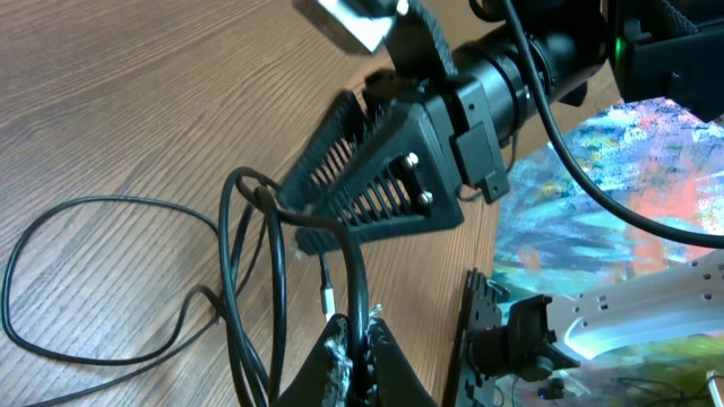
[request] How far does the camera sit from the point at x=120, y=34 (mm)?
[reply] 462 mm
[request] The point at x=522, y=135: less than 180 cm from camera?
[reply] yes
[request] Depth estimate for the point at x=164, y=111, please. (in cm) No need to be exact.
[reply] 45 cm
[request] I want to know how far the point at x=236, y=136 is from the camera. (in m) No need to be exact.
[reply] 0.50 m
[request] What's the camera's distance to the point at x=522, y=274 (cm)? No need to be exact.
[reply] 121 cm
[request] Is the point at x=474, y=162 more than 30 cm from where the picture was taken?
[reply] no
